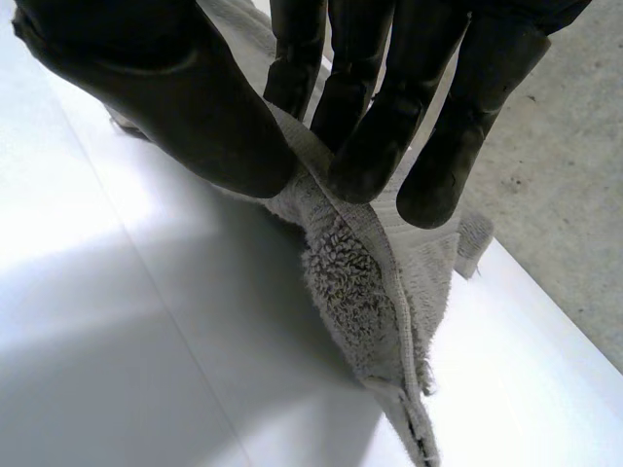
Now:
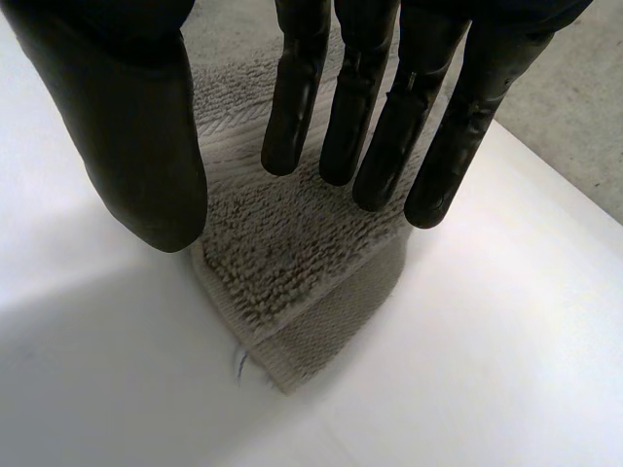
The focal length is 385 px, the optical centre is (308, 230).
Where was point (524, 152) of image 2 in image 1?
[516, 270]
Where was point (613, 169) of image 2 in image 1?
[596, 299]
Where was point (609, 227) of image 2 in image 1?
[591, 356]
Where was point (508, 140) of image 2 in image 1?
[502, 257]
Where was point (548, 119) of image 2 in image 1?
[539, 241]
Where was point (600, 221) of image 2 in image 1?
[582, 349]
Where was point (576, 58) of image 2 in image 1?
[568, 194]
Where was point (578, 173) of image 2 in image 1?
[564, 296]
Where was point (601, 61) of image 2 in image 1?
[589, 201]
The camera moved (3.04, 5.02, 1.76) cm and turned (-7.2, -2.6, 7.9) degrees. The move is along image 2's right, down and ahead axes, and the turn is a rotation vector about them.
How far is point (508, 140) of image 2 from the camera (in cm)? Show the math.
In image 1: (502, 257)
Lens distortion: small
Corrected for the turn = (502, 257) rotated by (7.2, 2.6, -7.9) degrees = (524, 180)
Disparity in y = 180 - 140 = 40 px
Pixels from centre = 180 - 230 = -50 px
Depth = (focal length * move down - pixels from centre * move ahead) / disparity = (385 * 5.02 - (-50) * 1.76) / 40 = (1932.7 - (-88)) / 40 = 2020.7 / 40 = 50.5 cm
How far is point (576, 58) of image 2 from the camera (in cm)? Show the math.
In image 1: (568, 194)
Lens distortion: small
Corrected for the turn = (568, 194) rotated by (7.2, 2.6, -7.9) degrees = (590, 103)
Disparity in y = 103 - 58 = 45 px
Pixels from centre = 103 - 230 = -127 px
Depth = (focal length * move down - pixels from centre * move ahead) / disparity = (385 * 5.02 - (-127) * 1.76) / 45 = (1932.7 - (-223.52)) / 45 = 2156.22 / 45 = 47.9 cm
